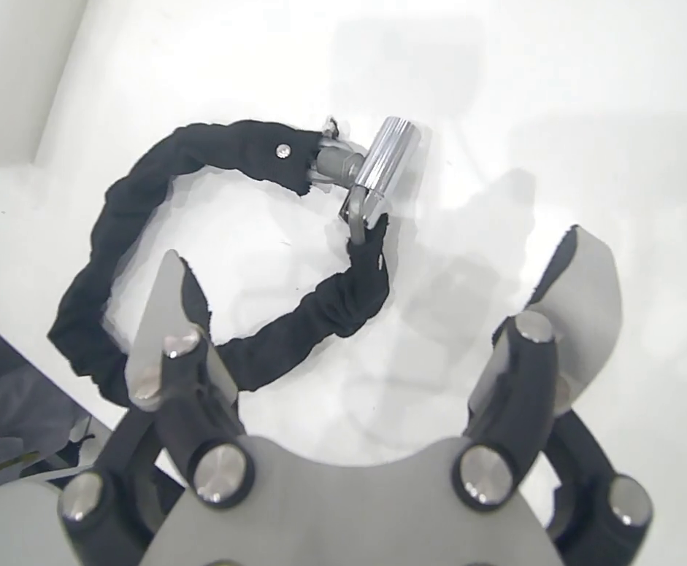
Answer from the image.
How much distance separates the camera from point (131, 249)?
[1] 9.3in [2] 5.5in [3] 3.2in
[1] 9.3in

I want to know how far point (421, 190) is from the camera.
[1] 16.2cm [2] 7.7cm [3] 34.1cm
[1] 16.2cm

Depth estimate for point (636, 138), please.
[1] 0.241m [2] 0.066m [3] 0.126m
[3] 0.126m

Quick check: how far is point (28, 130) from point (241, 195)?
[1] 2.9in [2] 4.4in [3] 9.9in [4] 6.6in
[4] 6.6in

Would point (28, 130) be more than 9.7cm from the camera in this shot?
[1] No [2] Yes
[2] Yes

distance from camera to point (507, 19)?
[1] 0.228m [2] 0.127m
[2] 0.127m

